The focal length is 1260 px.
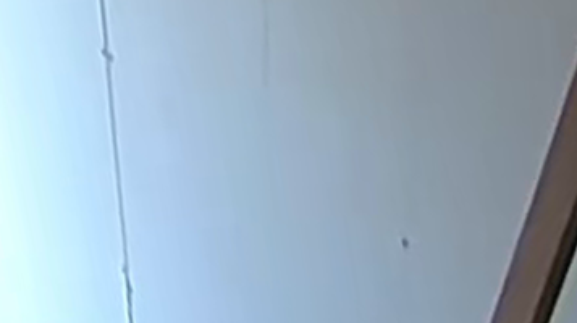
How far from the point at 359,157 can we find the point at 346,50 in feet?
0.369

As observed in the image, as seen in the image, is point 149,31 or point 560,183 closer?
point 560,183

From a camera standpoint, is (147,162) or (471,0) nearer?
(471,0)

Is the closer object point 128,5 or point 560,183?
point 560,183

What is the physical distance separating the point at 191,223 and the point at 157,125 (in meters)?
0.154

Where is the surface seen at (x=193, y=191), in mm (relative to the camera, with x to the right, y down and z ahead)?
(-131, 41, 1743)

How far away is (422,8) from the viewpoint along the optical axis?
1.231 meters

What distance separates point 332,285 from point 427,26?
0.409 metres

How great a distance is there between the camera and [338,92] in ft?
4.401

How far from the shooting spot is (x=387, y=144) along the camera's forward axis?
1.285 meters

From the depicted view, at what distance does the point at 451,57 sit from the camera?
3.933ft

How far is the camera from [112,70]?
1.746 meters

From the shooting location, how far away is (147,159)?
1791 mm

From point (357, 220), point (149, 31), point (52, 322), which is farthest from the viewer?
point (52, 322)

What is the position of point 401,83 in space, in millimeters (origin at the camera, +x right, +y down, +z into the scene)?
(112, -78, 1256)

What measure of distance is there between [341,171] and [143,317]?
0.780 meters

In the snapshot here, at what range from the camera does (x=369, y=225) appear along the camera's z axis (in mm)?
1355

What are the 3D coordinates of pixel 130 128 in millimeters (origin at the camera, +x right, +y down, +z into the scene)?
(-222, -46, 1781)

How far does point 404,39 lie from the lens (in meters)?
1.248

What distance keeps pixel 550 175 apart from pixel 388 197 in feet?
1.315

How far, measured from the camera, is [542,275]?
3.112ft

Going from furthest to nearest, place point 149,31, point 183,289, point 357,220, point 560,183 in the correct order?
point 183,289 > point 149,31 > point 357,220 > point 560,183

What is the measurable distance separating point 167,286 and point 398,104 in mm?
783
